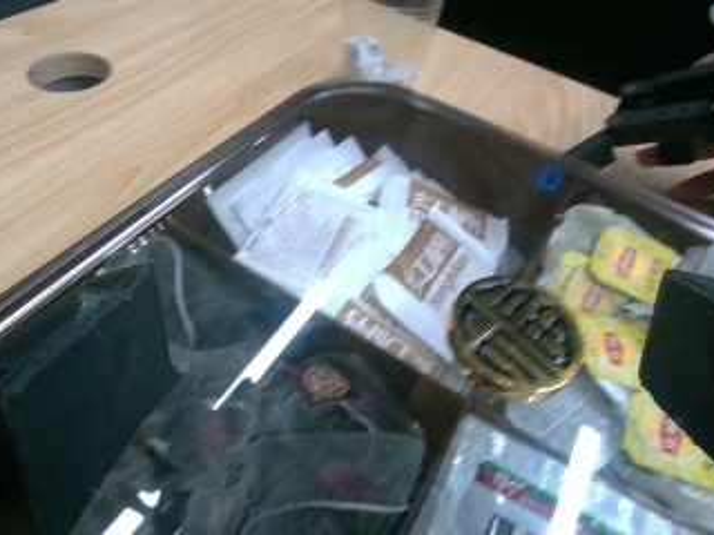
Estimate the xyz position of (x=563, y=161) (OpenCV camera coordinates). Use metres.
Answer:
(0.091, -0.047, 0.213)

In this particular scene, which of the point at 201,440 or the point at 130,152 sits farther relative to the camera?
the point at 130,152

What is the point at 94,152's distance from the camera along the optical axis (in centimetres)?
26.7

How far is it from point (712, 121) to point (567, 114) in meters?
0.127

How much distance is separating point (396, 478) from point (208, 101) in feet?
0.884

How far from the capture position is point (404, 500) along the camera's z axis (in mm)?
120

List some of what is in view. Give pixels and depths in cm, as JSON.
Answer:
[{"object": "round brass knob", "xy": [516, 337], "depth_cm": 11.4}]

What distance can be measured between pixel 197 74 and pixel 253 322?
0.769ft

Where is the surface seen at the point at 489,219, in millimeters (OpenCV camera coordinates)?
(66, -24, 239)

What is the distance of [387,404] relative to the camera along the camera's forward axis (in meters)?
0.150

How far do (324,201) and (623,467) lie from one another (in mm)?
149

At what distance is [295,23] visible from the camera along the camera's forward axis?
39.2 cm

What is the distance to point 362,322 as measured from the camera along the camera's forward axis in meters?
0.175

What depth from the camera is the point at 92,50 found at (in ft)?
1.083

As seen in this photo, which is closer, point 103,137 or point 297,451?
point 297,451

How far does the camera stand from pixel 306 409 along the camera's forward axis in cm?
14.7

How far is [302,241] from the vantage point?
0.650 ft

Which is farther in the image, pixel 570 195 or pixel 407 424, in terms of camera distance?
pixel 570 195
